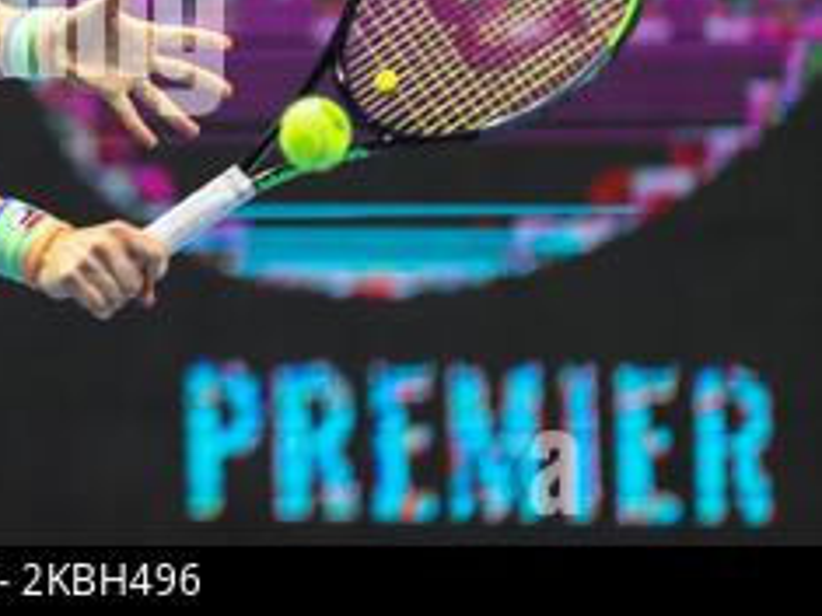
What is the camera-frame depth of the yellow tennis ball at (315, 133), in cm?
623.4
